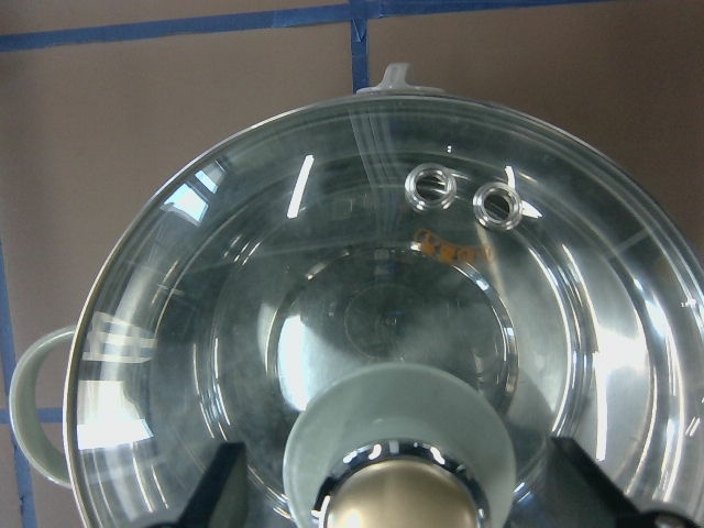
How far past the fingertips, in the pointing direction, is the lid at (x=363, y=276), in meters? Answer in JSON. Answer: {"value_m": 0.119}
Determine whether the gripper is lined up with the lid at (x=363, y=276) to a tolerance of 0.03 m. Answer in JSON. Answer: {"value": false}
